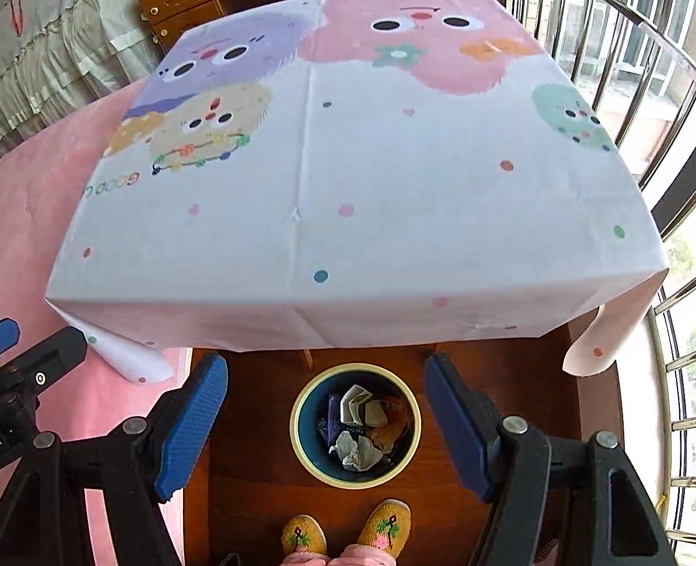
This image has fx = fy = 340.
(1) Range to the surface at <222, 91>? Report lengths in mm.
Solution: 420mm
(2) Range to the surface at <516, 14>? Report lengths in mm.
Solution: 894mm
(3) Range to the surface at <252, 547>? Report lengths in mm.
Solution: 727mm
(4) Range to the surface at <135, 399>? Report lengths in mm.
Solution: 471mm
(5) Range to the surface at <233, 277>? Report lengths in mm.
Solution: 280mm
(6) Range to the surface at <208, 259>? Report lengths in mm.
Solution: 292mm
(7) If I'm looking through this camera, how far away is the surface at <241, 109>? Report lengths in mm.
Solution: 388mm
